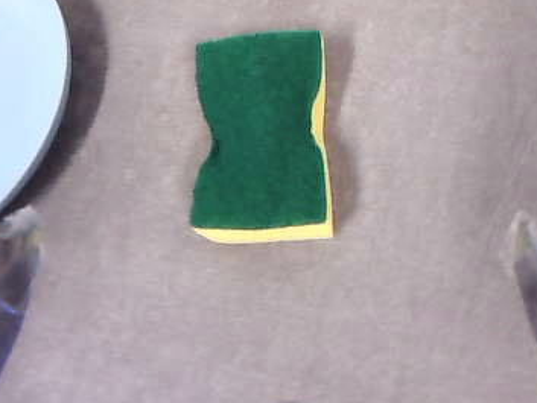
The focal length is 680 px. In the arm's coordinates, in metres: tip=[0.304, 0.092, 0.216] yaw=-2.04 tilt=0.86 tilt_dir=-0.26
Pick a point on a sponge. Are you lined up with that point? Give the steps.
Sponge: at (262, 190)
Spot straight below the gripper: (376, 354)
Gap right in the image ≈ -0.047 m
Gap up in the image ≈ 0.068 m
Image right, in the arm's axes = (cos(yaw), sin(yaw)) = (cos(-2.04), sin(-2.04)) = (-0.452, -0.892)
Image up, in the arm's axes = (-sin(yaw), cos(yaw)) = (0.892, -0.452)
Move = gap right * image right + gap up * image up = -0.047 * (-0.452, -0.892) + 0.068 * (0.892, -0.452) = (0.082, 0.011) m
New position = tip + move = (0.304, 0.092) + (0.082, 0.011) = (0.386, 0.103) m
Length of the move = sqrt(0.082^2 + 0.011^2) = 0.083 m
Lined up (within 0.02 m)? 0.083 >= 0.02, so no
